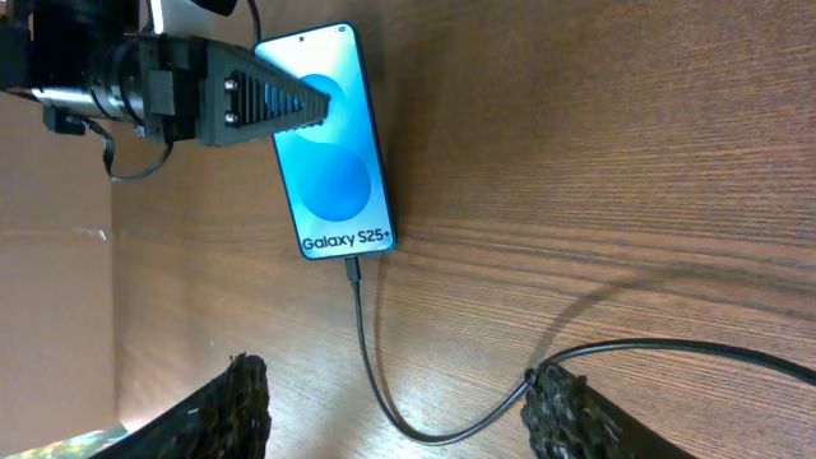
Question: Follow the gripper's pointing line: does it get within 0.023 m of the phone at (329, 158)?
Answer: nope

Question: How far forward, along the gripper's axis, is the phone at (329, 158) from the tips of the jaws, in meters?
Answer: 0.213 m

